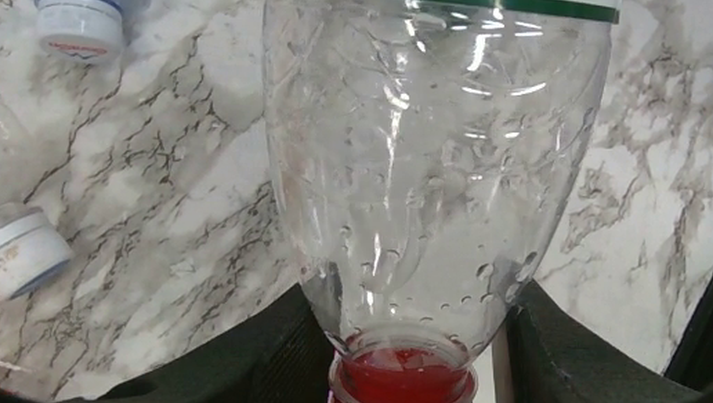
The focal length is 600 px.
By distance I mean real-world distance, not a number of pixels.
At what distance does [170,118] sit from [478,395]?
223 mm

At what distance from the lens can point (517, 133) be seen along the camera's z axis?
9.5 centimetres

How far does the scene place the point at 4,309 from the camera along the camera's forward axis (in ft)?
0.90

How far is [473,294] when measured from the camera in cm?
10.3

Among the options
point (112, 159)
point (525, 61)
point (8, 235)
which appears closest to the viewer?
point (525, 61)

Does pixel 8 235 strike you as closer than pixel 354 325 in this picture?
No

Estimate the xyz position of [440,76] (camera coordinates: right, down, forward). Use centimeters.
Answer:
(1.3, -1.9, 9.1)

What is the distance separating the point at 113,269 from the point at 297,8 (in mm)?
224

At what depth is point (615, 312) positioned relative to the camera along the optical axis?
37.9cm

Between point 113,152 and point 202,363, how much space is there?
0.767ft

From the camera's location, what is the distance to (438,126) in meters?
0.09

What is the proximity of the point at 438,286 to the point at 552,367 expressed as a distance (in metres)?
0.03

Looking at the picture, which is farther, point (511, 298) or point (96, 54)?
point (96, 54)

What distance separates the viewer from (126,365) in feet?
0.93

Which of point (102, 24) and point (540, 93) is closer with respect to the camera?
point (540, 93)

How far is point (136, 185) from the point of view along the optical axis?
0.30m

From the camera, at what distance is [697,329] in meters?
0.40

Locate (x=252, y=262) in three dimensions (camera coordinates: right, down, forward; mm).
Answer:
(-50, 31, 310)

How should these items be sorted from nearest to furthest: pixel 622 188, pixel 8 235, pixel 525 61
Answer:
pixel 525 61, pixel 8 235, pixel 622 188

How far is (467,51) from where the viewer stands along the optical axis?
0.295ft

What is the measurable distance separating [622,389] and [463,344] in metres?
0.04

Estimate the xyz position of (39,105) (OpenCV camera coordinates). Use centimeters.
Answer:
(-14.1, -4.3, 29.3)

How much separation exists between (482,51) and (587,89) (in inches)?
0.88
